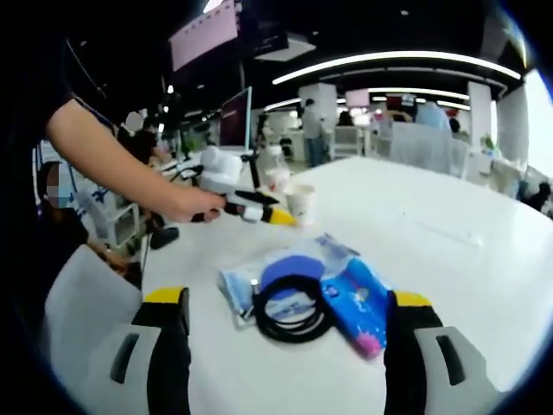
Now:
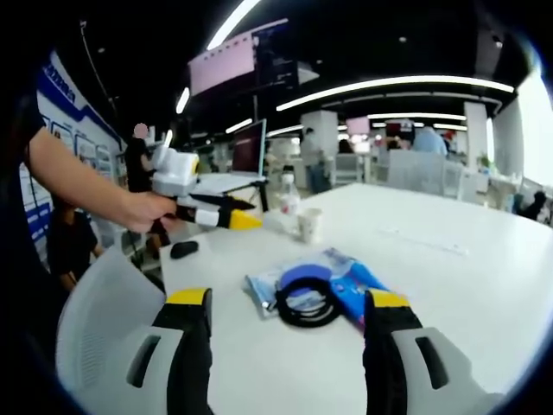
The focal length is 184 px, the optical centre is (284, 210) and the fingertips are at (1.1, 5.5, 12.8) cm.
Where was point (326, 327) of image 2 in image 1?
[314, 343]
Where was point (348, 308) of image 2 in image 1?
[341, 318]
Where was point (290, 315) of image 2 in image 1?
[270, 326]
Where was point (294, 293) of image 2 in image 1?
[276, 296]
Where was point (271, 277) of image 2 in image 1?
[251, 272]
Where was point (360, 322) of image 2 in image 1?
[354, 335]
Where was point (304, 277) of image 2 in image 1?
[290, 275]
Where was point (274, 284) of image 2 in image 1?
[252, 284]
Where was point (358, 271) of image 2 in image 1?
[356, 269]
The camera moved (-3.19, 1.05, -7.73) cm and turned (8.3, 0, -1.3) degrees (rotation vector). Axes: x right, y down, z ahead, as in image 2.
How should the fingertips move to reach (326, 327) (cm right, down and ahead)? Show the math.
Match in image 1: (314, 343)
Lens distortion: too large to triangulate
Depth by eye ≈ 23.2 cm
Right of the camera ≈ 6.4 cm
Down from the camera ≈ 17.8 cm
From the fingertips = (right, down, depth) - fingertips = (6.4, 17.8, 23.2) - (1.1, 5.5, 12.8) = (5.3, 12.3, 10.4) cm
Between the fingers? no
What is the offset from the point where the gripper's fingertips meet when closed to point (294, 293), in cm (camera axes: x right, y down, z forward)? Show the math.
Match in image 1: (276, 296)
Lens distortion: small
With the camera's turn undone = (276, 296) rotated by (-8.3, 0, 1.3) degrees = (273, 331)
Parallax in y = 331 - 293 = 38 px
Pixels from centre = 331 - 210 = 121 px
Depth = (focal length · move down - pixels from centre · move ahead) / parallax = (184 · 1.05 - 121 · (-7.73)) / 38 = (193.2 - (-935.33)) / 38 = 1128.53 / 38 = 29.7 cm
Right of the camera ≈ 1.6 cm
Down from the camera ≈ 14.5 cm
From the fingertips = (right, down, depth) - fingertips = (1.6, 14.5, 29.7) - (1.1, 5.5, 12.8) = (0.5, 9.0, 16.9) cm
Between the fingers? no
